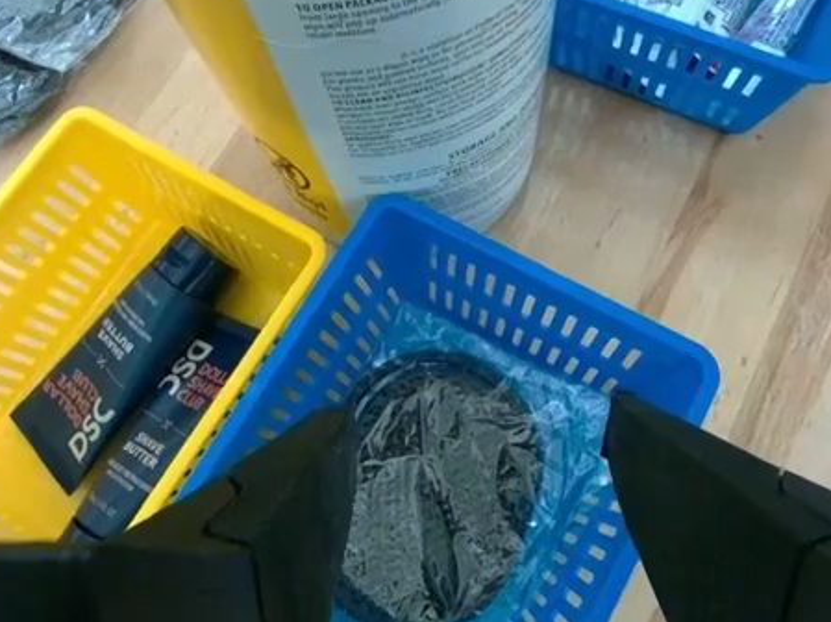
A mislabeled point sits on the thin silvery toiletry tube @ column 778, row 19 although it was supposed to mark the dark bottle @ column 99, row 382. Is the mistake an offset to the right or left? right
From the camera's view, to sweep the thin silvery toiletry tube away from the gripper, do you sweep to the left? no
